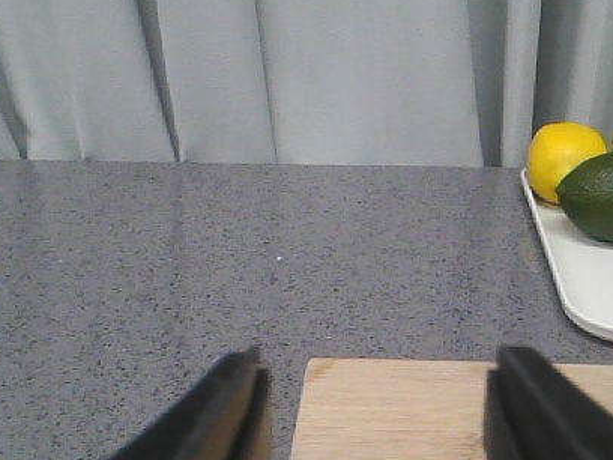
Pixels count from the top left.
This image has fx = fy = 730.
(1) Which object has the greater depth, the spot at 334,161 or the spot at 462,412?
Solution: The spot at 334,161
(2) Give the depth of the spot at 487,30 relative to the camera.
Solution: 0.630 meters
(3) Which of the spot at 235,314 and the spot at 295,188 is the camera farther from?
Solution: The spot at 295,188
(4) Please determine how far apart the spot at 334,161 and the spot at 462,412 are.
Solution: 0.376 meters
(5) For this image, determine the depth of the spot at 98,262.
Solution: 0.526 meters
